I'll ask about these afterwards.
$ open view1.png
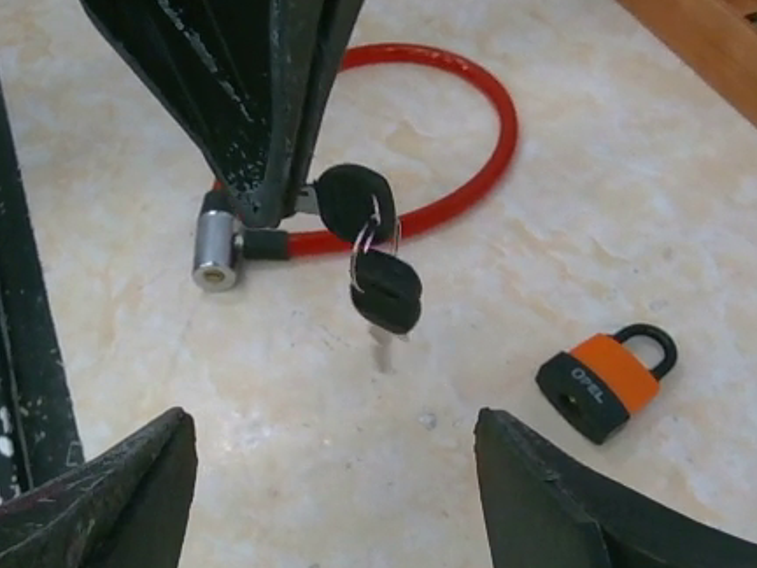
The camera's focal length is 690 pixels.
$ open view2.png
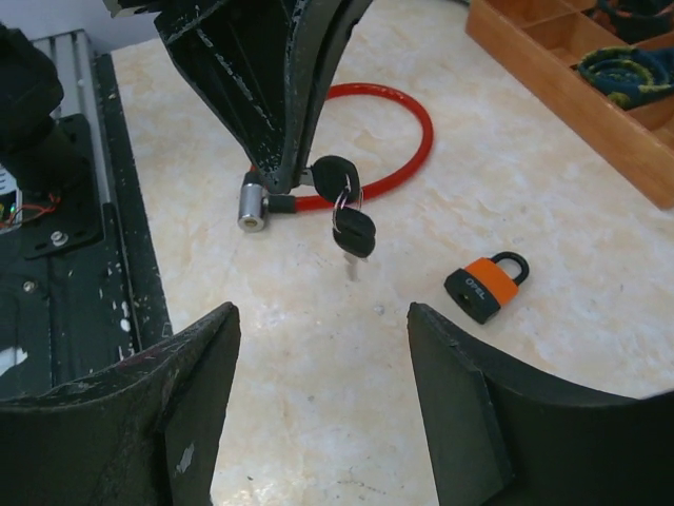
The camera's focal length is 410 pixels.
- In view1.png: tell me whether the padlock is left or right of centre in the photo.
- right
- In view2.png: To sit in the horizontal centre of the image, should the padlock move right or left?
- left
